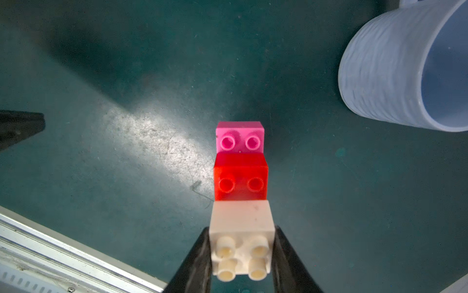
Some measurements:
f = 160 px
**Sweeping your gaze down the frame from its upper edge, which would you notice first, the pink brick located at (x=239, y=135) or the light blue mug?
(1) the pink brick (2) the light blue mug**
(2) the light blue mug

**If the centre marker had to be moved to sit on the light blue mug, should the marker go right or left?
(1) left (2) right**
(2) right

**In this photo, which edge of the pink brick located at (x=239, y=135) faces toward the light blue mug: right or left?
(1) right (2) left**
(1) right

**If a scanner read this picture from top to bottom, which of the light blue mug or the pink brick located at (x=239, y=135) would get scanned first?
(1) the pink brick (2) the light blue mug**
(2) the light blue mug

